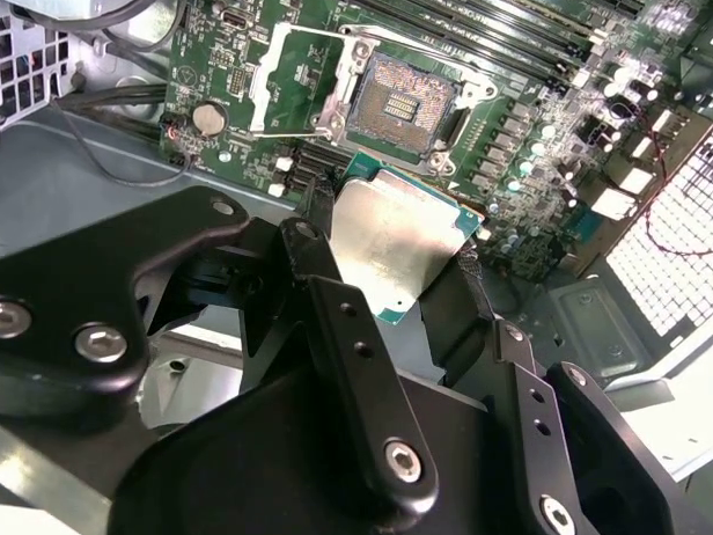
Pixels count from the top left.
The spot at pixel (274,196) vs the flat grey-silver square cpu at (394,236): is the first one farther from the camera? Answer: Yes
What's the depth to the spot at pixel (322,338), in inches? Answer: 3.2 inches
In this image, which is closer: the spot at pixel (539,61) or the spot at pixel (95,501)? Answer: The spot at pixel (95,501)
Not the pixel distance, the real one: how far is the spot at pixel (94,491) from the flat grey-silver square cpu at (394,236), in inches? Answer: 4.1 inches
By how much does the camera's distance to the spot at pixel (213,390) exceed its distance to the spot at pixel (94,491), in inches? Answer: 13.5 inches
